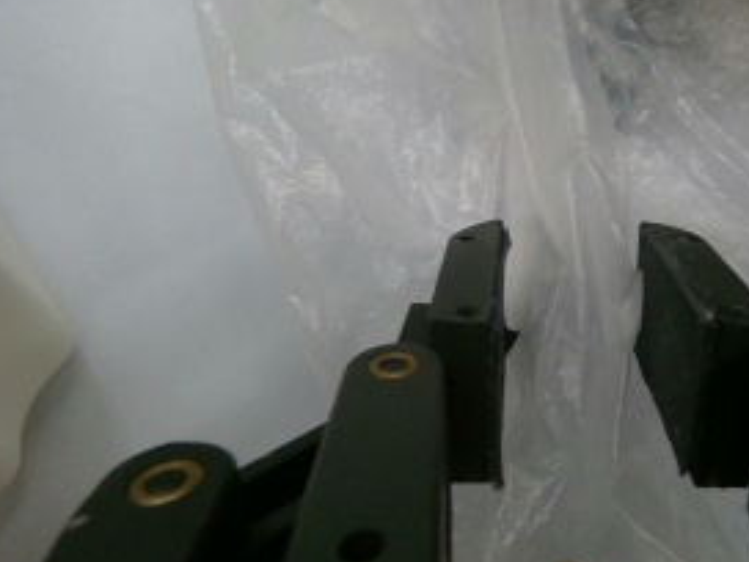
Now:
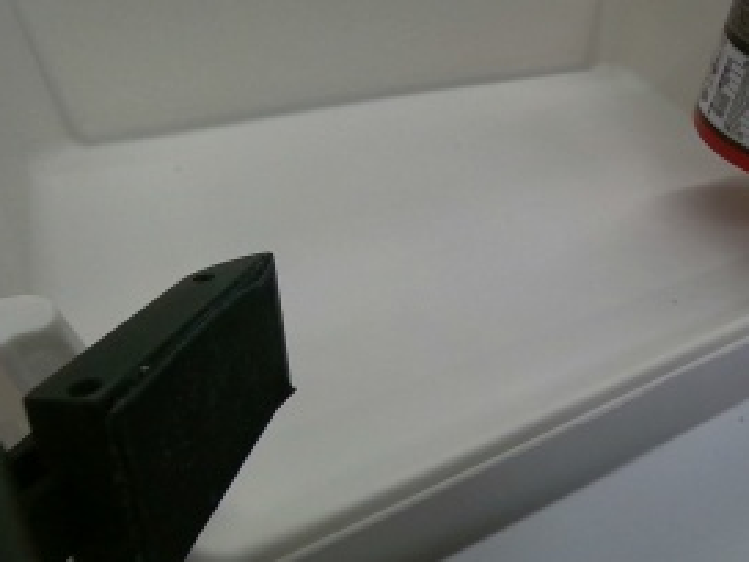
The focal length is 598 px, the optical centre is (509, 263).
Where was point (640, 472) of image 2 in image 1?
out of view
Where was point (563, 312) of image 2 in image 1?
out of view
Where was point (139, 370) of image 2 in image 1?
on the gripper
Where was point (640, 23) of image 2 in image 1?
out of view
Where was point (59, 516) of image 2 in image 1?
on the gripper
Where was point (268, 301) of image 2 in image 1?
on the gripper
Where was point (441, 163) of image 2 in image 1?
out of view
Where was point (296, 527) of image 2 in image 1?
out of view
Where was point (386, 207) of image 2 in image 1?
out of view
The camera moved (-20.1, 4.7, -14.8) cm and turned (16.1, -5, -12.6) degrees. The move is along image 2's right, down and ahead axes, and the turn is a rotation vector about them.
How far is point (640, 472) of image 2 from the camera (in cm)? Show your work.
Same point in image 1: out of view, so can't triangulate
Depth ≈ 16.0 cm
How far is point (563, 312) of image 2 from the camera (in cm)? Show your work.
Same point in image 1: out of view, so can't triangulate
Depth ≈ 19.8 cm
